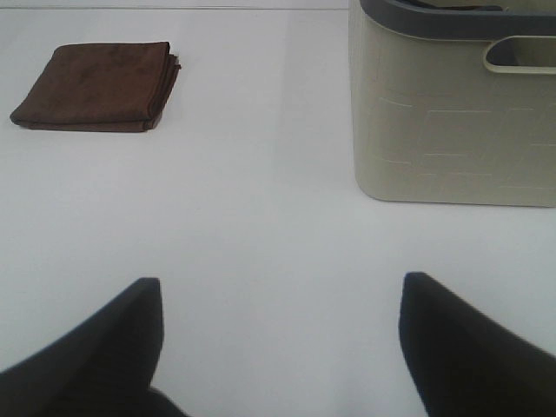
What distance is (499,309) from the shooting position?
0.371m

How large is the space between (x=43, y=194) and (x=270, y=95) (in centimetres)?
28.9

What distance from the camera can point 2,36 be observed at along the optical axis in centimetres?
66.8

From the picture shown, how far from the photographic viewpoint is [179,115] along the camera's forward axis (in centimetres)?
54.3

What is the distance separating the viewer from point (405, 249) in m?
0.411

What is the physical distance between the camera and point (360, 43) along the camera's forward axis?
1.222 ft

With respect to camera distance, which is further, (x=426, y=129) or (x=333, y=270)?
(x=333, y=270)

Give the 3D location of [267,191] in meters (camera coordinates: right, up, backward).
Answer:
(-0.012, 0.002, -0.462)

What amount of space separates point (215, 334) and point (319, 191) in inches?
7.08

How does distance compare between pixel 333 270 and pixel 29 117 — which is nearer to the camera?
pixel 333 270

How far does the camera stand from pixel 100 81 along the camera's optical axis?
22.02 inches

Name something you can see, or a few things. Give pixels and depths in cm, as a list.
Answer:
- beige basket (451,130): 35.1 cm

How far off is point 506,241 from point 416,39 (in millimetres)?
229

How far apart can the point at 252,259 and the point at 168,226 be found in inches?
3.74

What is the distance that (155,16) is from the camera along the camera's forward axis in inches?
27.38

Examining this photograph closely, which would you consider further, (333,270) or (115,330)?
(333,270)

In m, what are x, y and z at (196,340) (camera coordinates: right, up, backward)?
(-0.068, -0.122, -0.363)

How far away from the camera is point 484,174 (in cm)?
39.1
